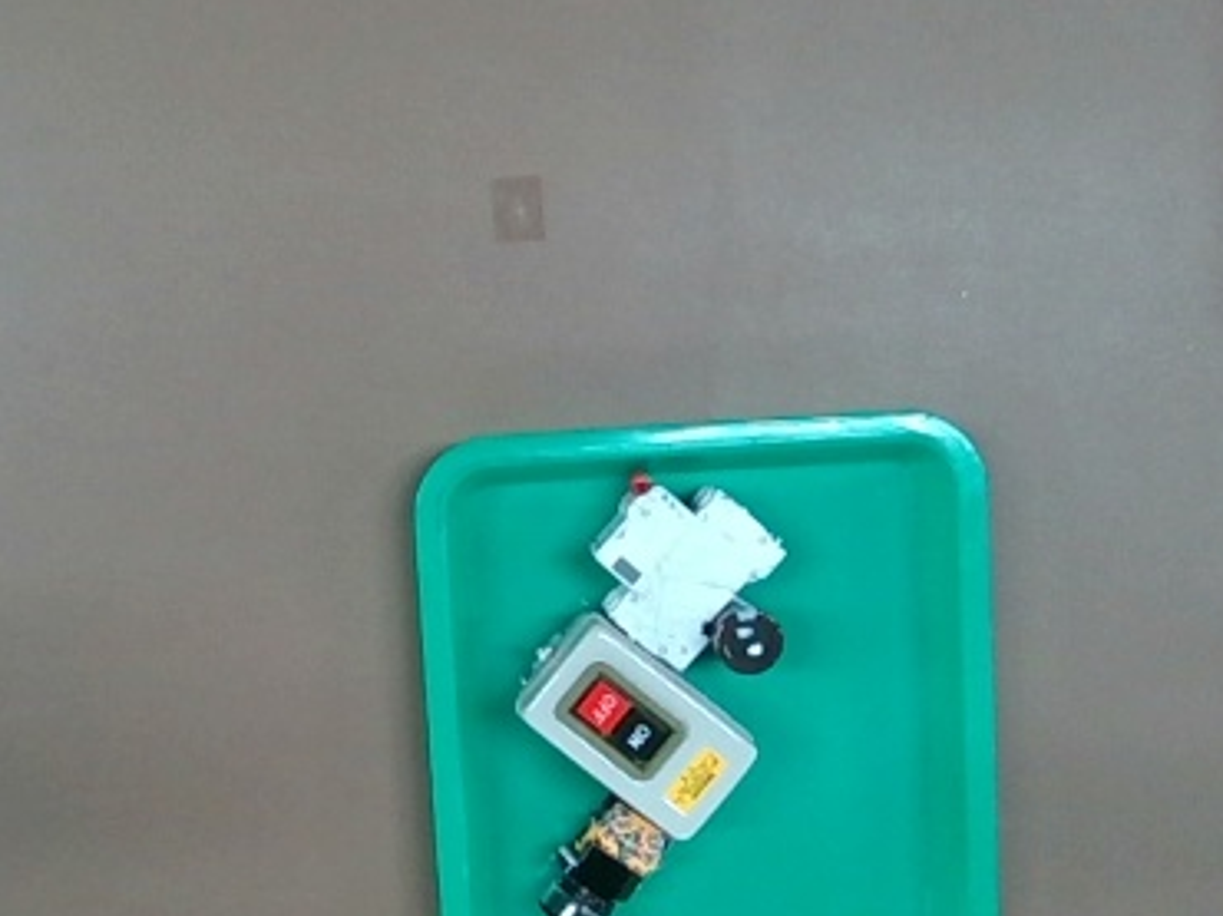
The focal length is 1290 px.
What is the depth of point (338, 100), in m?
0.59
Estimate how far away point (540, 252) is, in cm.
60.1
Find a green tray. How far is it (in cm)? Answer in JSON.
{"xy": [847, 868], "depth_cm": 62.6}
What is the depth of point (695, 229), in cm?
60.0
